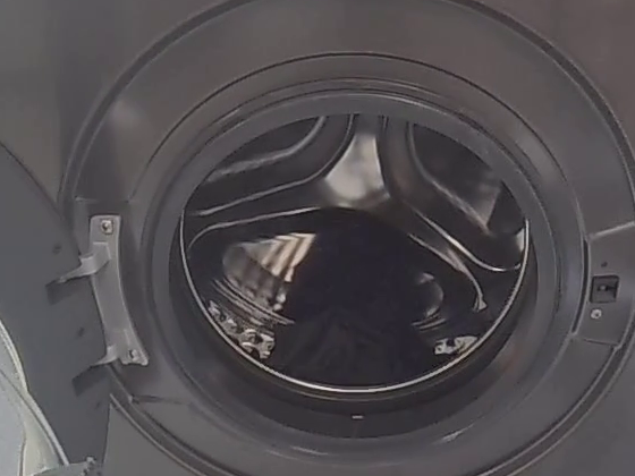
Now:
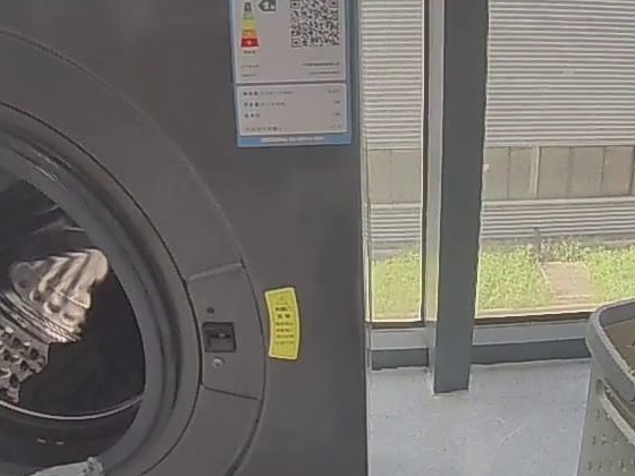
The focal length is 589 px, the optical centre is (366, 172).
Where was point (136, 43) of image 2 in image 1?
[602, 27]
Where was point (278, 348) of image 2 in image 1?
out of view
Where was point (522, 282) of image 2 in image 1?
out of view
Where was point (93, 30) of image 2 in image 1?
[565, 11]
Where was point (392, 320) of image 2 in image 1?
hidden
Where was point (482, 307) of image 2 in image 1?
hidden
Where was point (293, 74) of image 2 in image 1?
out of view
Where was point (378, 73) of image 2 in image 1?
hidden
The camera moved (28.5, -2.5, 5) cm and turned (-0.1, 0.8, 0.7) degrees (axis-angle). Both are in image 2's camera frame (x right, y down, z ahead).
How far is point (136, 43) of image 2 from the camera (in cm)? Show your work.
In image 1: (602, 27)
Lens distortion: too large to triangulate
Estimated depth ≈ 32.5 cm
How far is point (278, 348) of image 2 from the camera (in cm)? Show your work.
In image 1: out of view, so can't triangulate
Estimated depth ≈ 38.9 cm
